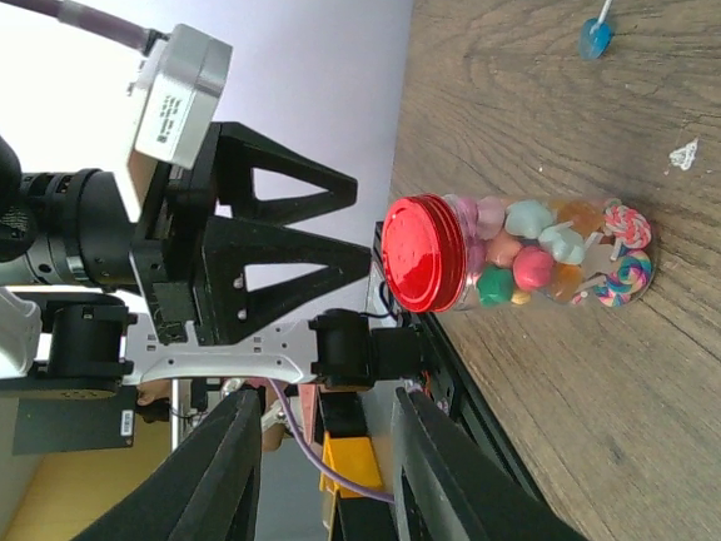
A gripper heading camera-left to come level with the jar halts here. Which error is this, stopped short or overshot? overshot
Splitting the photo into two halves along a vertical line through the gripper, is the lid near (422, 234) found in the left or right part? right
